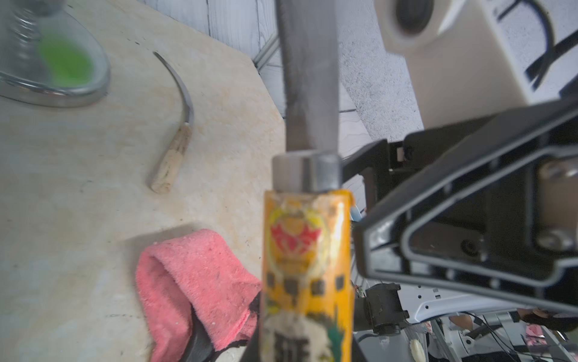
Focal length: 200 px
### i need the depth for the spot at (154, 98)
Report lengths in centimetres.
33.4 centimetres

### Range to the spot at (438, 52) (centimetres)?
9.6 centimetres

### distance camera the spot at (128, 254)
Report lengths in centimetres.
22.7 centimetres

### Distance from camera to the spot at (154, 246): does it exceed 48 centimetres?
No

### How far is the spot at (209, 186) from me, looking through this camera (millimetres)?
349 millimetres

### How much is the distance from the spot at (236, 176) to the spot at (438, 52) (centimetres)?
36.5 centimetres

